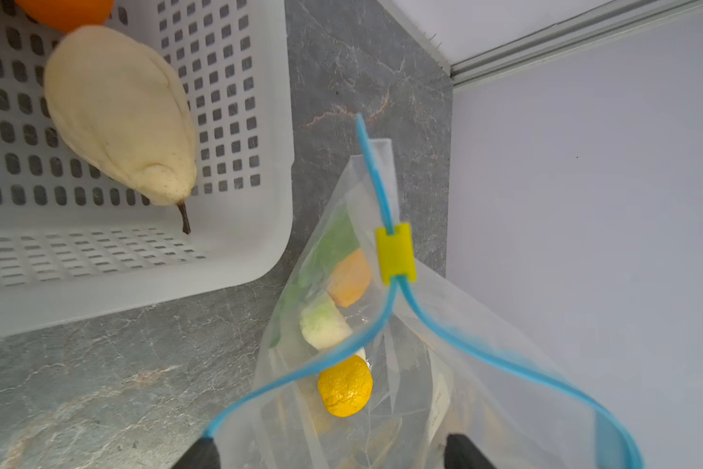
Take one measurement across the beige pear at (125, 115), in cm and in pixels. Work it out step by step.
Actual size ≈ 6.6 cm
Edge pixels: (93, 166), (163, 59)
Size in pixels = sqrt((163 - 93)^2 + (166 - 59)^2) = 128 px
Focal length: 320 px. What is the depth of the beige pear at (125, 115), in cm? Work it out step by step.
Depth = focal length * actual size / size in pixels = 320 * 6.6 / 128 = 16.5 cm
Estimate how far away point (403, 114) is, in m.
0.48
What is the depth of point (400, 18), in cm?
47.6
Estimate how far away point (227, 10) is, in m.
0.19
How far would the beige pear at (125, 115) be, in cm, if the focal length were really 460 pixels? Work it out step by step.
Depth = focal length * actual size / size in pixels = 460 * 6.6 / 128 = 23.7 cm
